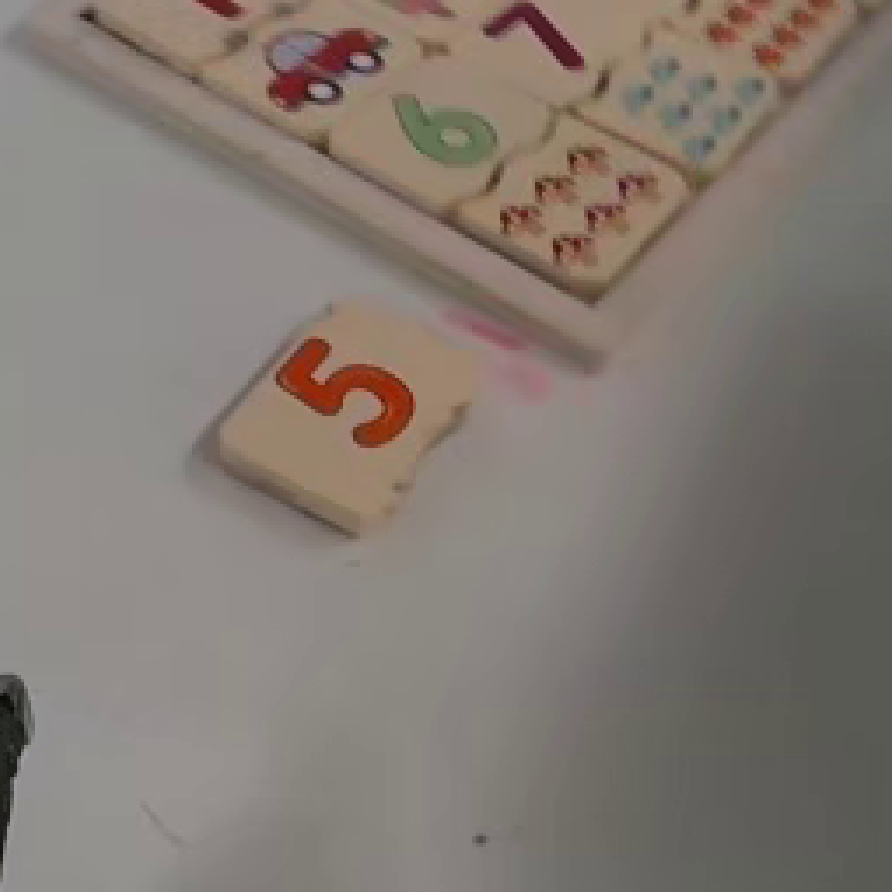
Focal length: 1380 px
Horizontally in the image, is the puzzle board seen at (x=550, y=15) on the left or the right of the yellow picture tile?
right
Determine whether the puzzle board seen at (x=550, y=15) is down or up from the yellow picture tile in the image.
up
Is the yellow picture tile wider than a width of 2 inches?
no
